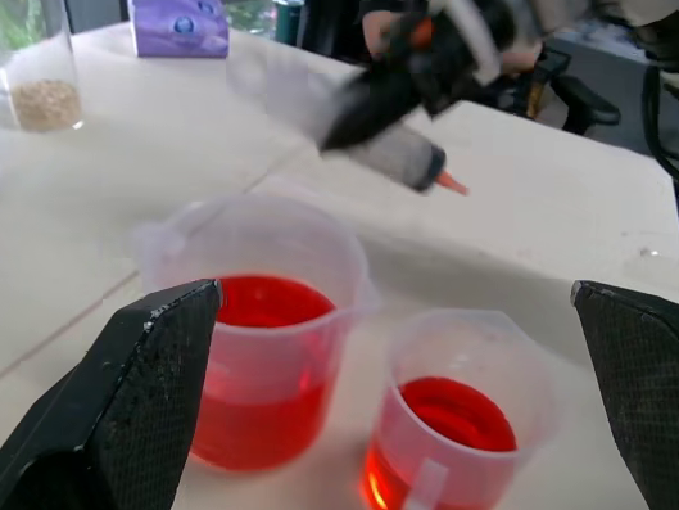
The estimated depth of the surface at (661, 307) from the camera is 7.4 centimeters.
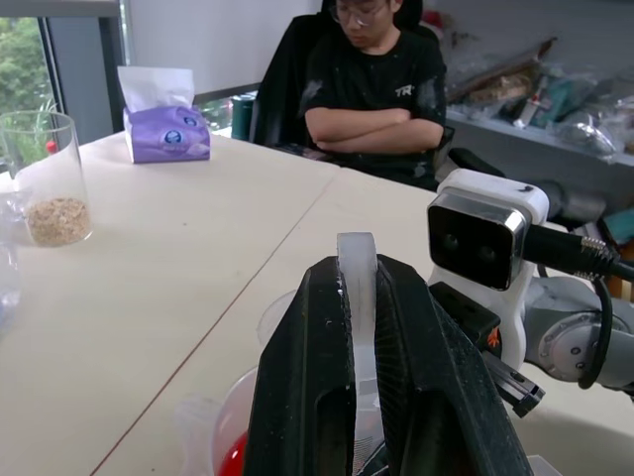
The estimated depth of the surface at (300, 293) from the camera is 8.0 centimeters.
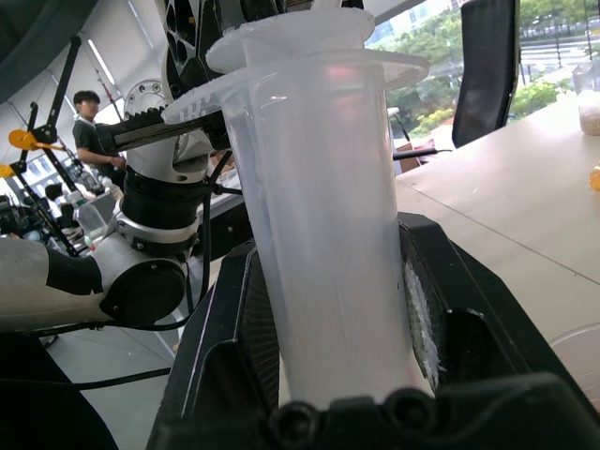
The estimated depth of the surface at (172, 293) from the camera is 31.0 centimeters.
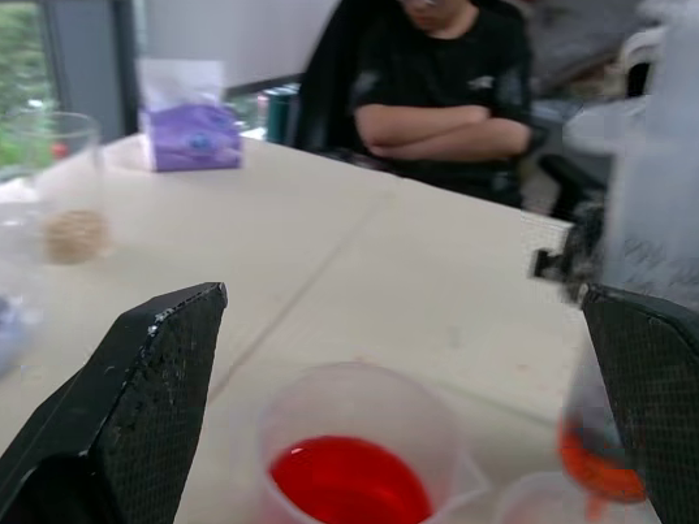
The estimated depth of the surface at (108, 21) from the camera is 82.7 centimeters.
